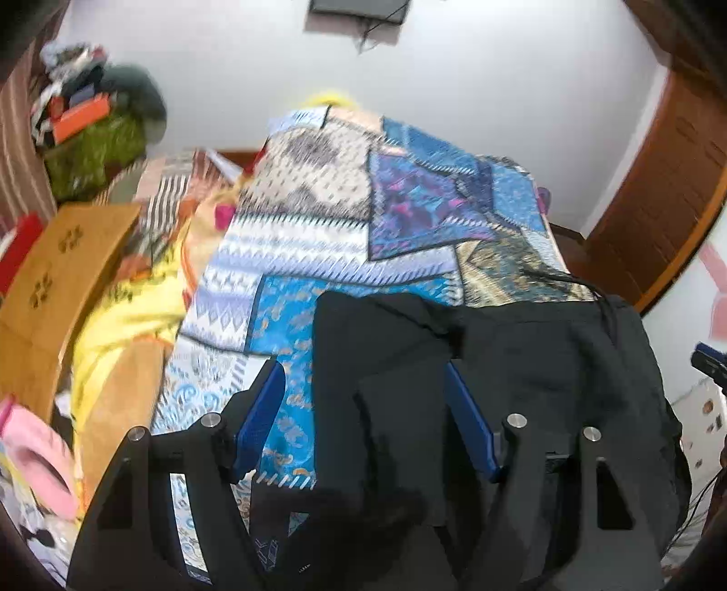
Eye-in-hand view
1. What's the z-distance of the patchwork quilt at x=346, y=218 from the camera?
0.41 meters
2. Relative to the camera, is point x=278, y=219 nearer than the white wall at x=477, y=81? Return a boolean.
True
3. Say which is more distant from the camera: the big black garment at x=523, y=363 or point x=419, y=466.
The big black garment at x=523, y=363
